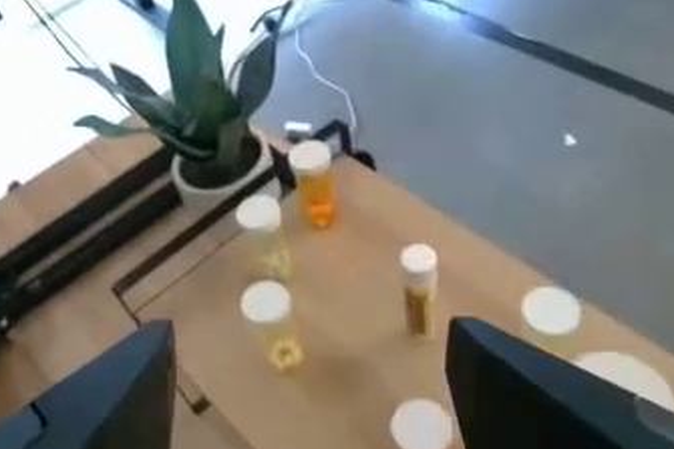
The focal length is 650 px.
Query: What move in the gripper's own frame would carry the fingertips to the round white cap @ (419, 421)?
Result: right 6.1 centimetres, down 12.4 centimetres and forward 14.6 centimetres
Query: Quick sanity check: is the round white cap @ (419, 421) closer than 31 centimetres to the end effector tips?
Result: yes
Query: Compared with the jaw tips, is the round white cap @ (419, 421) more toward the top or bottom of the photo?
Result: bottom
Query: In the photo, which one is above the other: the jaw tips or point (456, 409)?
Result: the jaw tips
